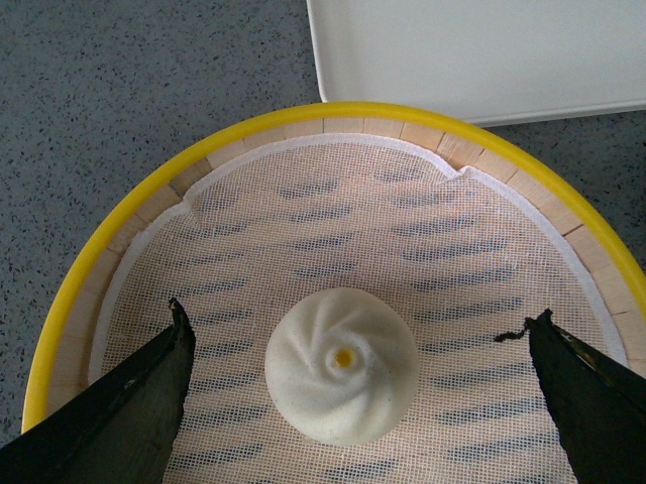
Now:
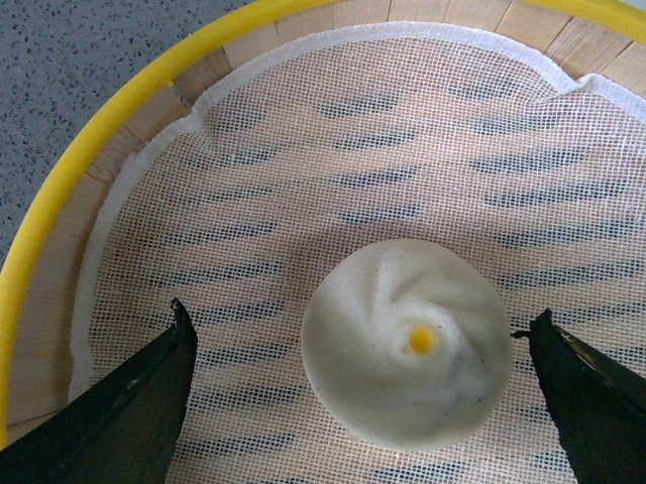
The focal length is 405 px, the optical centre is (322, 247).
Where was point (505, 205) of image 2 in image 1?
[418, 259]
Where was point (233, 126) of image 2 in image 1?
[214, 207]
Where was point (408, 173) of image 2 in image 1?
[345, 238]
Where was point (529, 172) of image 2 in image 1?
[435, 235]
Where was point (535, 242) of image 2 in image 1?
[441, 286]
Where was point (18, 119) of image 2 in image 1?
[41, 202]
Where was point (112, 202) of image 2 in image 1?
[123, 267]
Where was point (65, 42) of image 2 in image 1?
[80, 141]
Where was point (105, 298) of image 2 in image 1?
[114, 342]
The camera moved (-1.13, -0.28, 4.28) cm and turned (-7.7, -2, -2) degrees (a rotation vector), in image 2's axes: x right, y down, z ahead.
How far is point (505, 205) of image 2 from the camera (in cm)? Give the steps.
Match in image 1: (418, 259)
Lens distortion: small
Corrected for the turn = (418, 259) rotated by (7.7, 2, 2) degrees = (434, 208)
Parallax in x = 434 - 505 = -71 px
Pixels from centre = 434 - 322 = 112 px
Depth = (focal length × move right - pixels from centre × move ahead) / parallax = (405 × (-1.13) - 112 × 4.28) / (-71) = (-457.65 - 479.36) / (-71) = -937.01 / (-71) = 13.2 cm
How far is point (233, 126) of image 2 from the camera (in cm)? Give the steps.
Match in image 1: (214, 207)
Lens distortion: small
Corrected for the turn = (214, 207) rotated by (7.7, 2, 2) degrees = (229, 148)
Parallax in y = 148 - 126 = 22 px
Pixels from centre = 148 - 247 = -99 px
Depth = (focal length × move down - pixels from centre × move ahead) / parallax = (405 × (-0.28) - (-99) × 4.28) / 22 = (-113.4 - (-423.72)) / 22 = 310.32 / 22 = 14.1 cm
